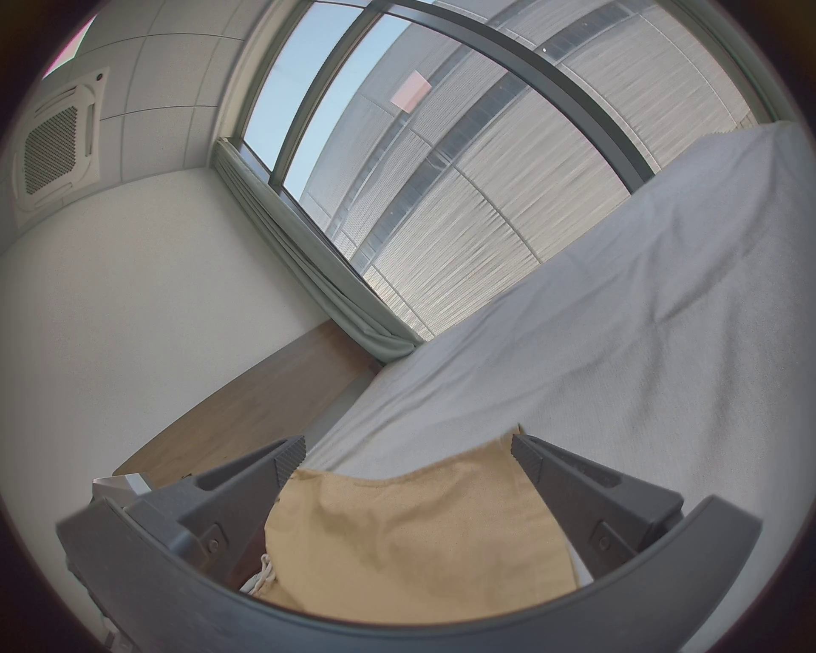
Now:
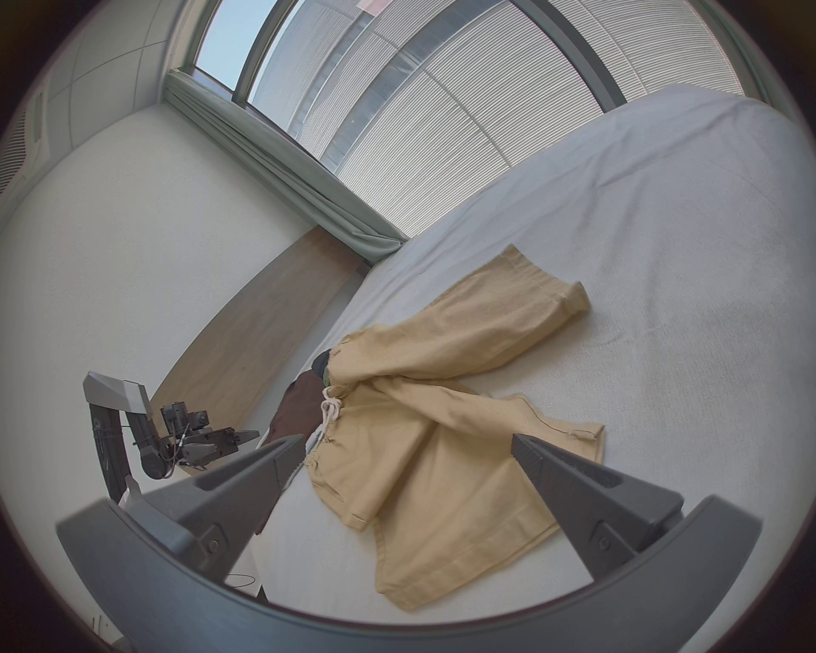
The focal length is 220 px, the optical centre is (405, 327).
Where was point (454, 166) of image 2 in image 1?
[474, 265]
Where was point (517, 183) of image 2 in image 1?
[541, 293]
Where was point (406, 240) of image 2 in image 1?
[420, 343]
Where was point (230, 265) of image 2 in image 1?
[236, 346]
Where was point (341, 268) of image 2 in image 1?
[350, 366]
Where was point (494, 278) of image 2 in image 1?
[480, 489]
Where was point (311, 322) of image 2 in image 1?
[307, 422]
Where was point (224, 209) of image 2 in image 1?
[243, 288]
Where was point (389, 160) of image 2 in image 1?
[407, 258]
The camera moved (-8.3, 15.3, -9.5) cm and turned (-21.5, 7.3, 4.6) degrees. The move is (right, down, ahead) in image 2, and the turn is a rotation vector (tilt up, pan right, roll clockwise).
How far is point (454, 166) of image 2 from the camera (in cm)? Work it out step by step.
Same point in image 1: (474, 265)
Lens distortion: too large to triangulate
Estimated depth ~ 96.1 cm
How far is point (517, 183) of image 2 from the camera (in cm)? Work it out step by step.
Same point in image 1: (541, 293)
Lens distortion: too large to triangulate
Estimated depth ~ 56.7 cm
